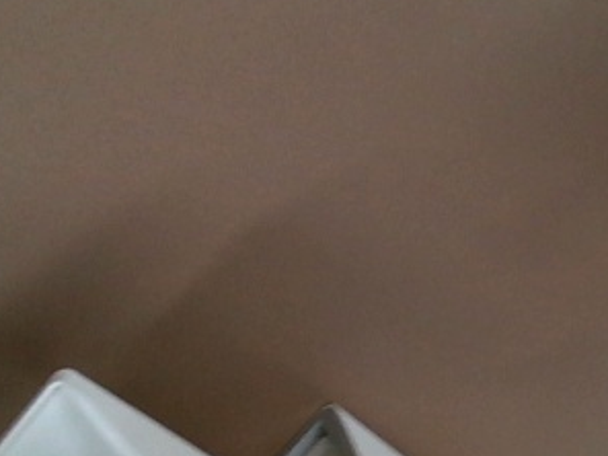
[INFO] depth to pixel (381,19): 42.1 cm
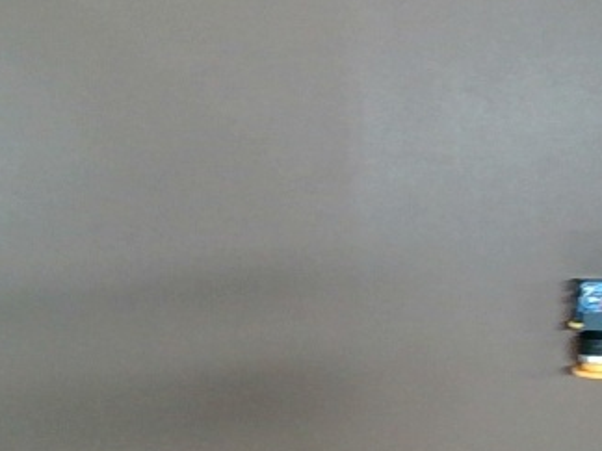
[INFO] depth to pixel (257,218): 57.7 cm
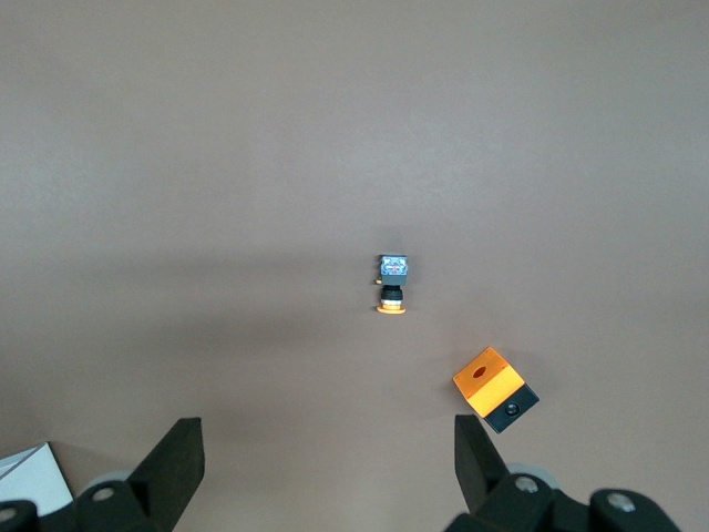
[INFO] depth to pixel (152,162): 55.7 cm
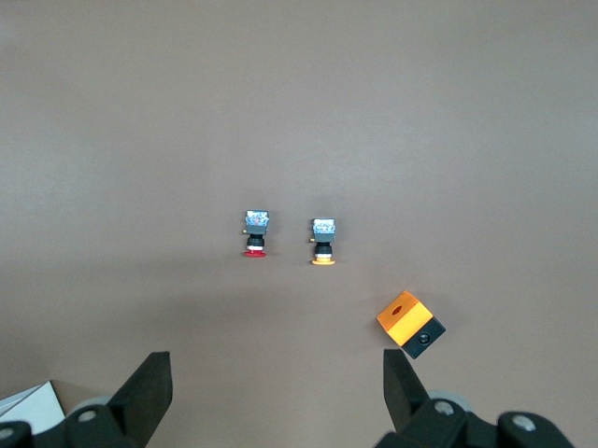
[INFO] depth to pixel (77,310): 62.6 cm
